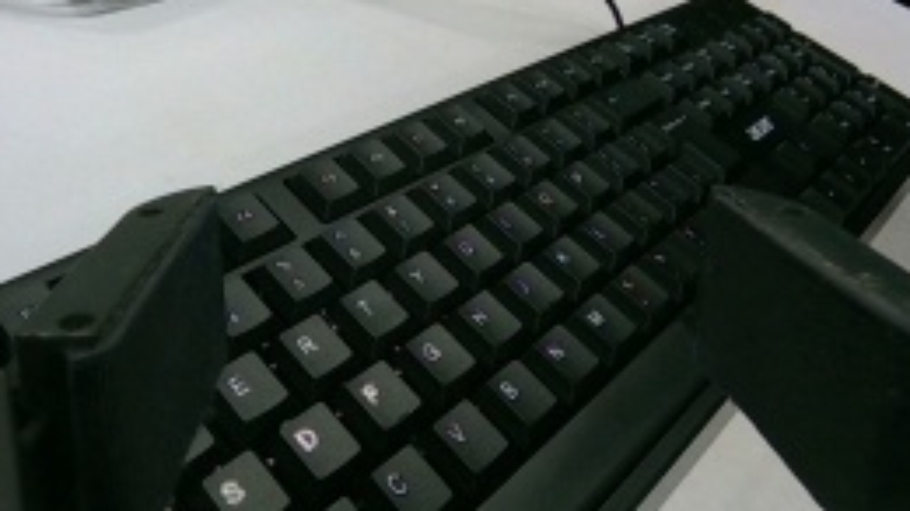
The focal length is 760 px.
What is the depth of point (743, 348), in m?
0.090
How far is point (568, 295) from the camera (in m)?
0.212
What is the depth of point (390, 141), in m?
0.238
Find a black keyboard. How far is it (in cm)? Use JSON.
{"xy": [467, 400], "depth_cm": 17.6}
